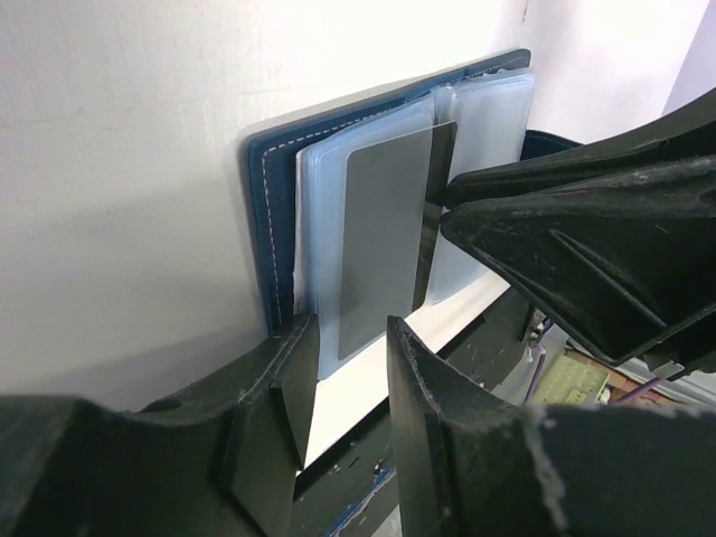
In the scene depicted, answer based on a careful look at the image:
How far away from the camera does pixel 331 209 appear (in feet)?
0.408

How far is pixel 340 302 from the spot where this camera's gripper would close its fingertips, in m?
0.007

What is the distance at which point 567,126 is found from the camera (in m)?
0.294

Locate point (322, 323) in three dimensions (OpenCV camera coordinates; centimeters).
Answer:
(-1.4, 1.7, 14.9)

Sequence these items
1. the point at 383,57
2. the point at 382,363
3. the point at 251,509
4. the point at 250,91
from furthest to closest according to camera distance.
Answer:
1. the point at 382,363
2. the point at 383,57
3. the point at 250,91
4. the point at 251,509

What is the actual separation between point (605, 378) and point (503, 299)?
1.563 ft

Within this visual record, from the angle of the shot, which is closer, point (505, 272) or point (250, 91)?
point (250, 91)

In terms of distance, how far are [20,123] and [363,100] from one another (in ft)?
0.288

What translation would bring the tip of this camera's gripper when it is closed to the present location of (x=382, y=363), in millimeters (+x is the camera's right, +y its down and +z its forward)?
(14, 29, 71)

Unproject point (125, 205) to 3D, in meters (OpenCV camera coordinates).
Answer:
(-0.050, -0.014, 0.091)

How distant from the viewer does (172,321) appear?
113 millimetres

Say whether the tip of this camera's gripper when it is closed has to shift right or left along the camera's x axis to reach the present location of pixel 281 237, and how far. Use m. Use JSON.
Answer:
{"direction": "left", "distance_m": 0.019}

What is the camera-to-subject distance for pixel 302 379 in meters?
0.119

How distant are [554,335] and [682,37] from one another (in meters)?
0.389

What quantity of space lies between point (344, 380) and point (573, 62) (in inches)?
8.83

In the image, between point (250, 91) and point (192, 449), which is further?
point (250, 91)

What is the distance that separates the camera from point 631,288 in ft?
0.491

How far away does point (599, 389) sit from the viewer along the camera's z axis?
2.270 feet

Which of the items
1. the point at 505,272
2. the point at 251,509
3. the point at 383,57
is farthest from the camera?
the point at 505,272

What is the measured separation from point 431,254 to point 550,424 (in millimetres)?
157

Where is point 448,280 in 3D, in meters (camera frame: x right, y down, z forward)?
(0.040, 0.003, 0.204)

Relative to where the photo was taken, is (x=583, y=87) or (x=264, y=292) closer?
(x=264, y=292)

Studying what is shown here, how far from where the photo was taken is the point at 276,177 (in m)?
0.109

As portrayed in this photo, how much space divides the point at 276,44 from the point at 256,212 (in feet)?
0.134

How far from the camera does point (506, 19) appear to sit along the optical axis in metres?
0.177

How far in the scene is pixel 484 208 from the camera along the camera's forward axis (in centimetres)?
15.2

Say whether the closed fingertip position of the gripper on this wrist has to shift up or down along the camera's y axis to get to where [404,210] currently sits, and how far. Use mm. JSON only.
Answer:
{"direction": "up", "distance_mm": 38}
